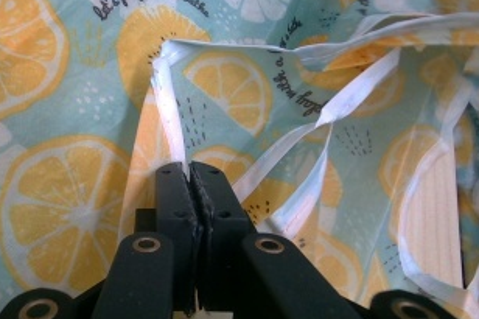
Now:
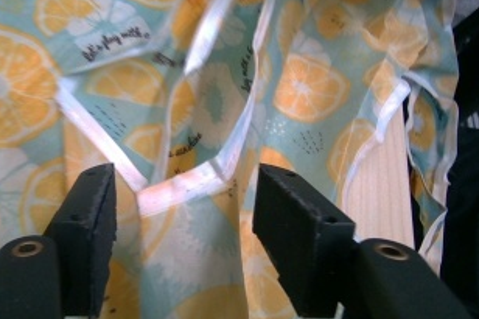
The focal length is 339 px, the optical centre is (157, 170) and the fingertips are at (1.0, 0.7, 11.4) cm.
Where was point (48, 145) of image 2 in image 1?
[43, 121]
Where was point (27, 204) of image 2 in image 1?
[6, 203]
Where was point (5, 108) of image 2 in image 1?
out of view
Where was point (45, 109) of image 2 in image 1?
[41, 76]
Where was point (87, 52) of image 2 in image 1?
[100, 7]
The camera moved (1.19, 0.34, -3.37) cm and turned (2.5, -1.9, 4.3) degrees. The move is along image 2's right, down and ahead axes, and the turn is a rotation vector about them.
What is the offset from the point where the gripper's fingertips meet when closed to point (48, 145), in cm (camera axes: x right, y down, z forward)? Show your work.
Match in image 1: (43, 121)
Lens distortion: small
Without the rotation = (43, 121) rotated by (-2.5, 1.9, -4.3) degrees = (53, 145)
Parallax in x = 53 - 48 = 5 px, too small to triangulate
Depth ≈ 13.8 cm
Right of the camera = (x - centre x) × depth / focal length = (48 - 157) × 13.8 / 339 = -4.4 cm
Down from the camera = (y - centre y) × depth / focal length = (145 - 170) × 13.8 / 339 = -1.0 cm
Offset = (right, down, depth) - fingertips = (-4.4, -1.0, 13.8) - (1.0, 0.7, 11.4) = (-5.4, -1.7, 2.4) cm
Between the fingers? no
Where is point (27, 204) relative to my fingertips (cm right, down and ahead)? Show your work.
Match in image 1: (6, 203)
Lens distortion: small
Without the rotation = (6, 203) rotated by (-2.5, 1.9, -4.3) degrees = (22, 228)
Parallax in y = 228 - 204 = 24 px
Pixels from centre = 228 - 170 = 58 px
Depth = (focal length × move down - pixels from centre × move ahead) / parallax = (339 × 0.34 - 58 × (-3.37)) / 24 = (115.26 - (-195.46)) / 24 = 310.72 / 24 = 12.9 cm
Right of the camera = (x - centre x) × depth / focal length = (27 - 157) × 12.9 / 339 = -4.9 cm
Down from the camera = (y - centre y) × depth / focal length = (204 - 170) × 12.9 / 339 = 1.3 cm
Offset = (right, down, depth) - fingertips = (-4.9, 1.3, 12.9) - (1.0, 0.7, 11.4) = (-5.9, 0.6, 1.5) cm
Between the fingers? no
